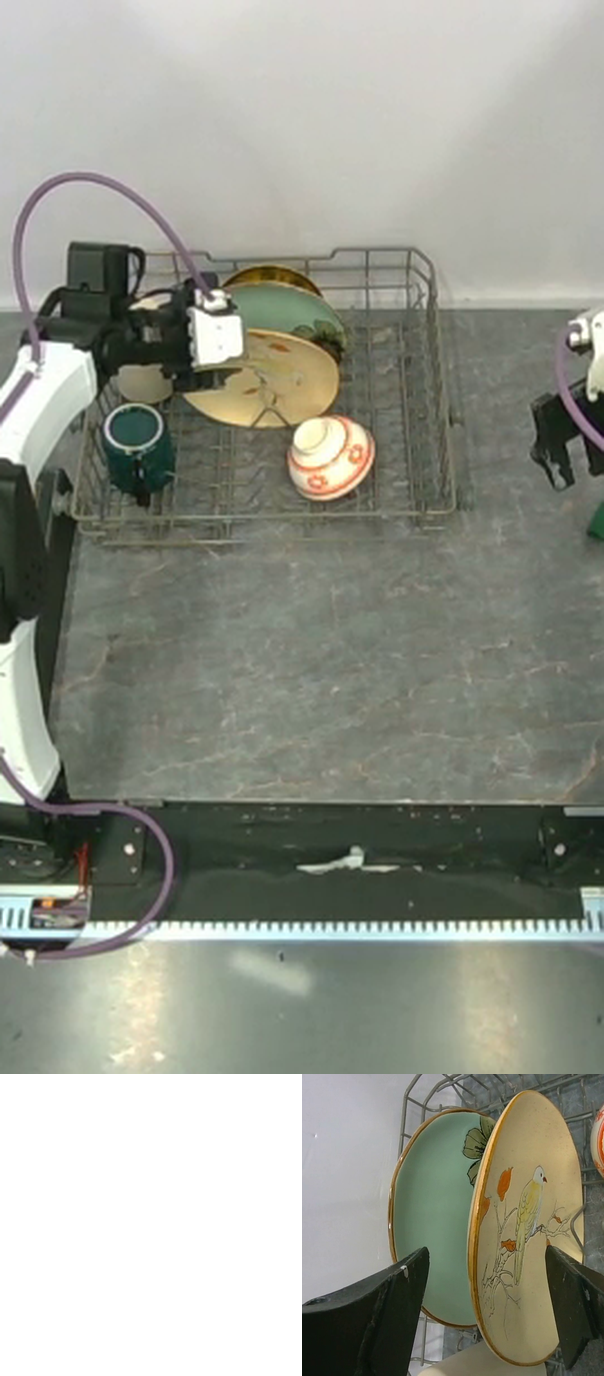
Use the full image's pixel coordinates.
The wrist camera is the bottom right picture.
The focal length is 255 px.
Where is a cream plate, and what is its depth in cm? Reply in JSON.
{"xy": [525, 1227], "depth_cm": 20.4}
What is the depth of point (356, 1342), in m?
0.069
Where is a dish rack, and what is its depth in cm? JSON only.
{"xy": [408, 1104], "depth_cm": 38.5}
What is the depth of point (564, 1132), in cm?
22.7
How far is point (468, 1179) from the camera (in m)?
0.244
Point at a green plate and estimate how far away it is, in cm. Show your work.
Pixel: (431, 1214)
Endpoints: (427, 1314), (446, 1111)
Apparent size = √((446 − 427)² + (1314 − 1111)²) = 204 px
Real size ≈ 15.9 cm
Depth = focal length × real size ÷ apparent size = 255 × 15.9 ÷ 204 = 19.9 cm
